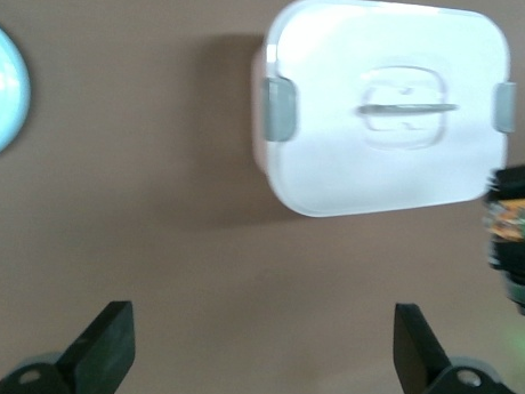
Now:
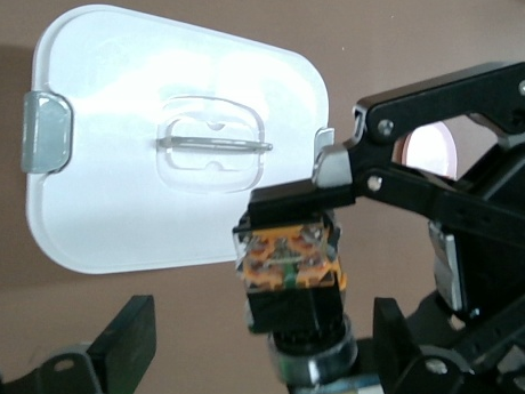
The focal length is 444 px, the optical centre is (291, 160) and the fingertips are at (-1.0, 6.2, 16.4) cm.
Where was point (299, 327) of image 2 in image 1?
out of view
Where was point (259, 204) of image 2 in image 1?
[505, 183]
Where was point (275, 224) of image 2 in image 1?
[516, 196]
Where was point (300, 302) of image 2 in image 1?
out of view
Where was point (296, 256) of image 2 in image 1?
out of view
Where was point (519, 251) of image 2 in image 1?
out of view
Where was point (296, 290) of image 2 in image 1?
out of view
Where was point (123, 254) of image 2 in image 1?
[338, 202]
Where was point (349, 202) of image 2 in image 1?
out of view
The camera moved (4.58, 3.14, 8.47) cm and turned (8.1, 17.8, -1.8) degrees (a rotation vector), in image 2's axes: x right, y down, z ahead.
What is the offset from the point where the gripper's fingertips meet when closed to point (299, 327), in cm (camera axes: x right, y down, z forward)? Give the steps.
Match in image 1: out of view, so can't triangulate
Depth by eye ≈ 16.1 cm
Right of the camera = (x - centre x) · depth / focal length = (299 - 291) · 16.1 / 444 = 0.3 cm
Down from the camera = (y - centre y) · depth / focal length = (327 - 160) · 16.1 / 444 = 6.1 cm
Offset = (right, down, depth) - fingertips = (0.3, 6.1, 16.1) - (-1.0, 6.2, 16.4) = (1.3, -0.1, -0.3) cm
Would closing now pinch that exact spot? yes
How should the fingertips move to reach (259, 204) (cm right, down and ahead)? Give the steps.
Match in image 1: (505, 183)
Lens distortion: small
With the camera's turn undone = (505, 183) rotated by (-8.1, -17.8, 1.8) degrees = (353, 246)
Parallax in x = 353 - 259 = 94 px
Pixels from centre = 353 - 291 = 62 px
Depth = (focal length · move right - pixels from centre · move ahead) / parallax = (444 · 4.58 - 62 · 8.47) / 94 = (2033.52 - 525.14) / 94 = 1508.38 / 94 = 16.0 cm
Right of the camera = (x - centre x) · depth / focal length = (259 - 291) · 16.0 / 444 = -1.2 cm
Down from the camera = (y - centre y) · depth / focal length = (204 - 160) · 16.0 / 444 = 1.6 cm
Offset = (right, down, depth) - fingertips = (-1.2, 1.6, 16.0) - (-1.0, 6.2, 16.4) = (-0.2, -4.6, -0.4) cm
Would closing now pinch that exact spot? no
